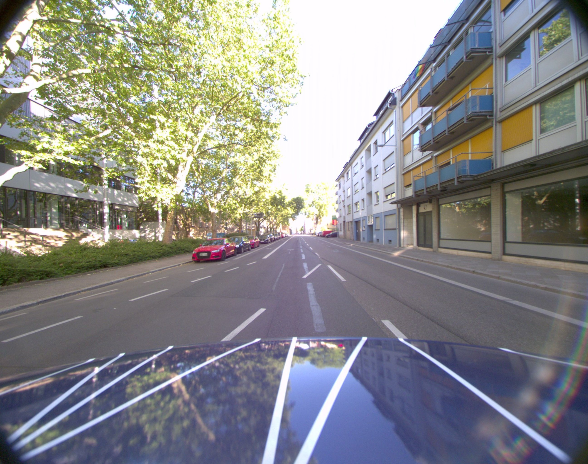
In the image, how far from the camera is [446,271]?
28.4 feet

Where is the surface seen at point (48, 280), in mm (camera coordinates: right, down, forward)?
(-8661, 1621, 7262)

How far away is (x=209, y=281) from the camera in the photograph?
25.0 feet

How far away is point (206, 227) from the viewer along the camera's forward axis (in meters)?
54.0

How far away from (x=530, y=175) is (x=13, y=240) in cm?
2505

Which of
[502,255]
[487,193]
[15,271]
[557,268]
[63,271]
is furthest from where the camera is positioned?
[487,193]

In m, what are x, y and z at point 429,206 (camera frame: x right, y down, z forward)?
(8.96, -1.88, 13.72)

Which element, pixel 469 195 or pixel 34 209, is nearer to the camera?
pixel 469 195

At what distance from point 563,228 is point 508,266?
29.7 ft

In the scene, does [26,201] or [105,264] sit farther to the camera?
[26,201]

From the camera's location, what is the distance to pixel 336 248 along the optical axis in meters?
20.8

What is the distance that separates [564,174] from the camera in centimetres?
678

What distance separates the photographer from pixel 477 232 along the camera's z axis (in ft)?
41.8

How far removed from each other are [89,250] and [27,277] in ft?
11.6

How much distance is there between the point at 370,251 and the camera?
56.8 ft

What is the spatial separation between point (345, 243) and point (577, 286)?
22.6 metres

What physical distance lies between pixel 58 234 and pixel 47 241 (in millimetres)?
1836

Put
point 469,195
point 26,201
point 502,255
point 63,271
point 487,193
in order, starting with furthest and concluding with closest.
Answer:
point 26,201, point 469,195, point 487,193, point 502,255, point 63,271

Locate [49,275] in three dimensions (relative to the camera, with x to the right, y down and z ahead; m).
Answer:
(-8.67, 1.45, 7.28)

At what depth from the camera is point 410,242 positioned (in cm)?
1686

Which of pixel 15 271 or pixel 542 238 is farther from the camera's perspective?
pixel 542 238

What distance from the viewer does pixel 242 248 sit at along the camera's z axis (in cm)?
1725

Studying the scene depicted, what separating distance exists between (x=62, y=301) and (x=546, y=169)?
622 inches
